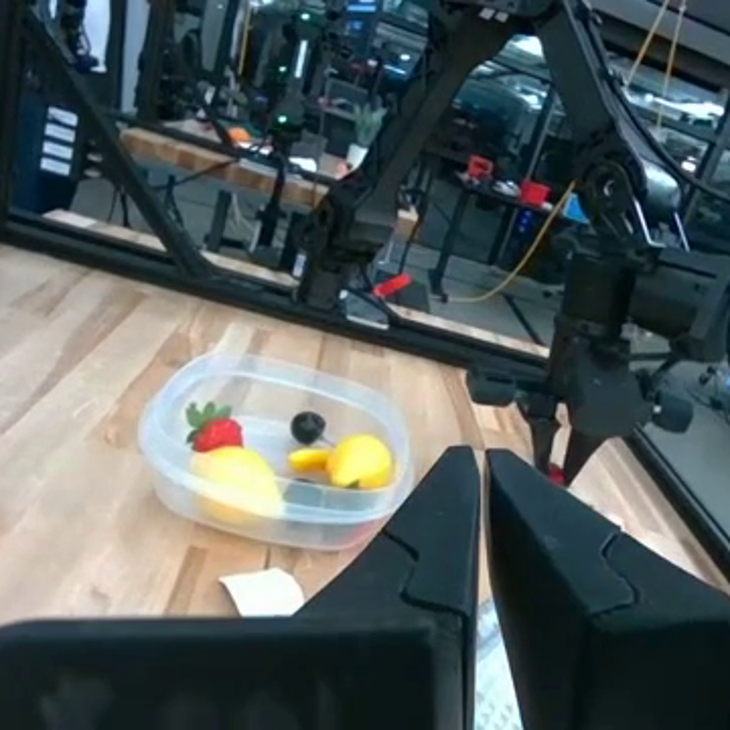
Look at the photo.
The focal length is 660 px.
The direction the yellow lemon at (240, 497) must move sideways to be horizontally centred in the image is right.
camera-frame move from the yellow lemon at (240, 497) to the strawberry at (217, 432): 2.7 cm to the left, 3.2 cm up and 4.6 cm forward
